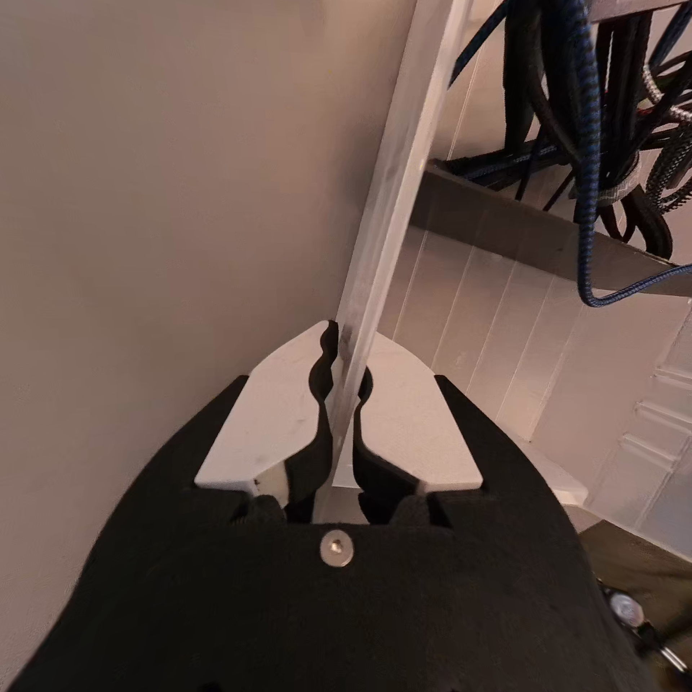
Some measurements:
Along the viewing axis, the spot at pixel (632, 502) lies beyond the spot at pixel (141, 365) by 4.8 cm.
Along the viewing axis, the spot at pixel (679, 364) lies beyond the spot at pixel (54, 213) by 5.6 cm.
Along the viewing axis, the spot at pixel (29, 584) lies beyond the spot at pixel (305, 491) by 11.4 cm.
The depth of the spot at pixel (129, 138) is 14.0 cm.
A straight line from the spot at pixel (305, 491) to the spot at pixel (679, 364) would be 27.0 cm long.
